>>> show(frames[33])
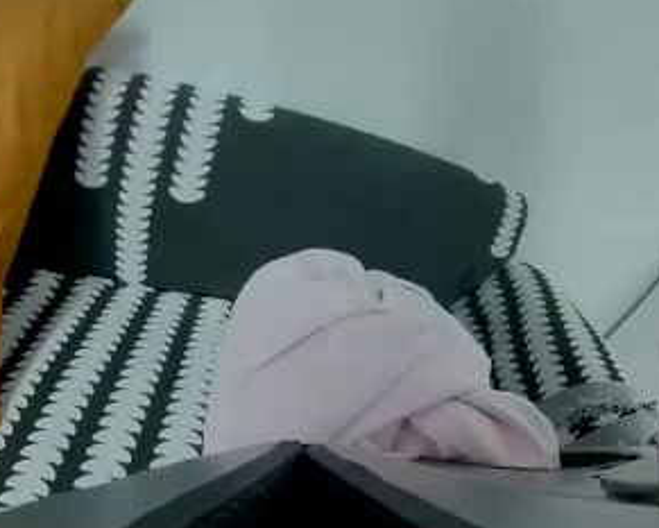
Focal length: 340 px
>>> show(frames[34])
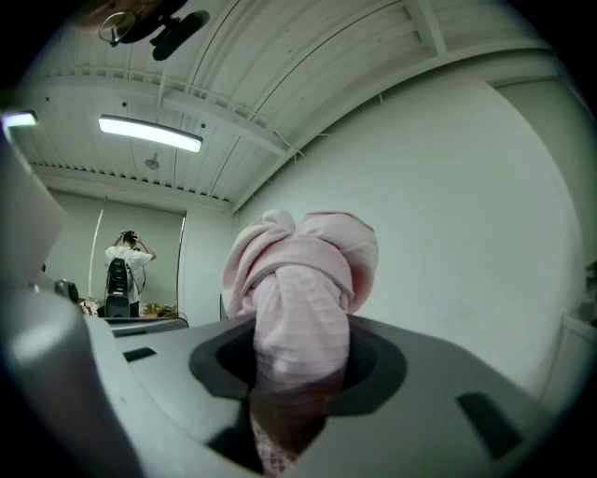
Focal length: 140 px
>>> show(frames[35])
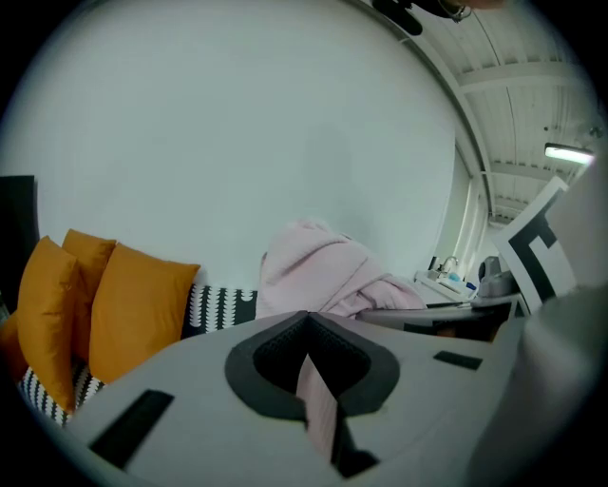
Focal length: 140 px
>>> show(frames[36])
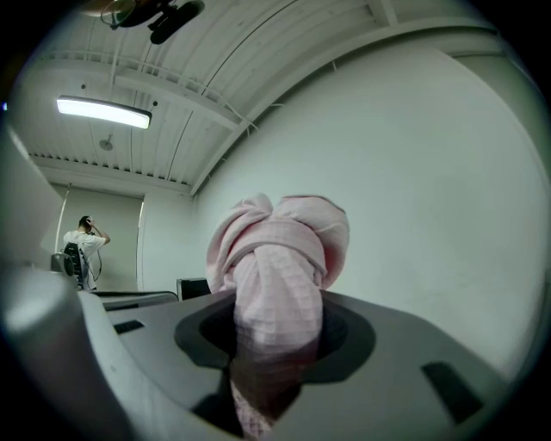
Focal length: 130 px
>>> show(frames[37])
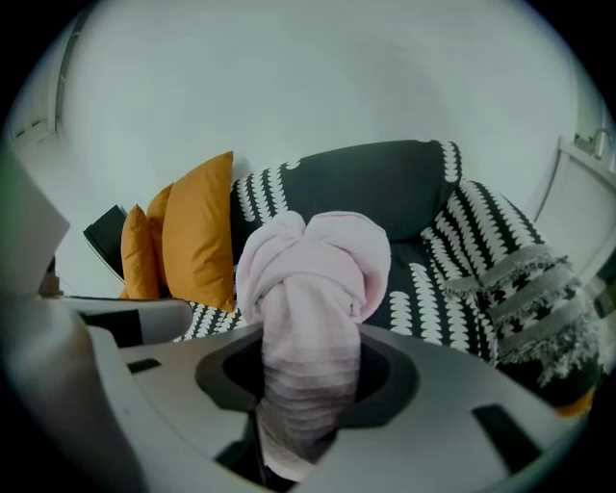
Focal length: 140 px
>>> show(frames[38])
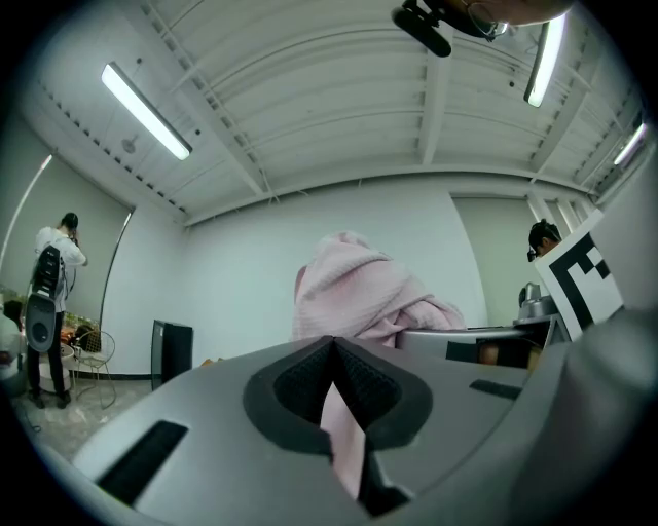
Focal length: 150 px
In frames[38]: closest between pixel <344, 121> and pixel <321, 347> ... pixel <321, 347>
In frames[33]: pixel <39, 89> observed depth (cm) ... 25
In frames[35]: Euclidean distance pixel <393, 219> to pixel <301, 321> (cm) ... 88
